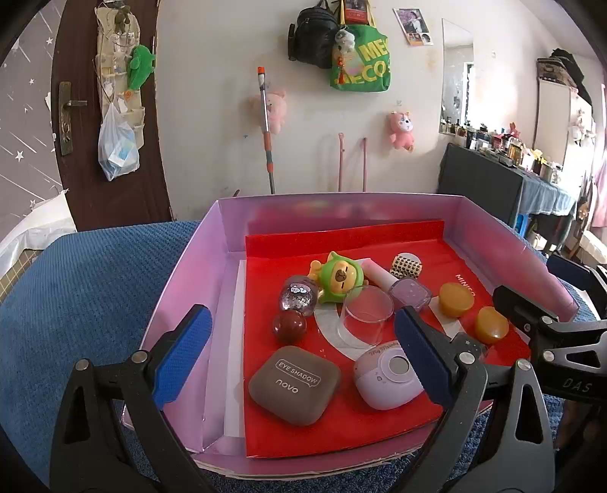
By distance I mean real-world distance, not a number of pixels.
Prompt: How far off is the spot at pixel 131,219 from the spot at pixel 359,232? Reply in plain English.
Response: Measured point to point, the spot at pixel 359,232 and the spot at pixel 131,219 are 1065 millimetres apart.

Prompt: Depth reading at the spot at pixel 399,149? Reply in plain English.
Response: Relative to the camera, the spot at pixel 399,149 sits at a depth of 1274 millimetres.

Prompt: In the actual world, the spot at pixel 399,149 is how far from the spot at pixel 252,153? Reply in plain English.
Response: The segment joining the spot at pixel 399,149 and the spot at pixel 252,153 has a length of 882 millimetres.

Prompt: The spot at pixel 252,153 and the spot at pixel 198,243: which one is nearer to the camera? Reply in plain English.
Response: Looking at the spot at pixel 252,153 and the spot at pixel 198,243, what sits nearer the lens is the spot at pixel 198,243.

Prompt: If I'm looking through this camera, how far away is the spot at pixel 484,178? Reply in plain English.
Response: The camera is separated from the spot at pixel 484,178 by 976 millimetres.

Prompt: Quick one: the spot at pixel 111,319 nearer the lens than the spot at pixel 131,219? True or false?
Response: true

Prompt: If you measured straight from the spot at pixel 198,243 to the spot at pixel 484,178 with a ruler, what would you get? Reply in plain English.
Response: The distance from the spot at pixel 198,243 to the spot at pixel 484,178 is 1406 millimetres.

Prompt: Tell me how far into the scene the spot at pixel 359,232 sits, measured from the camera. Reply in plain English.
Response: From the look of it, the spot at pixel 359,232 is 258 millimetres from the camera.

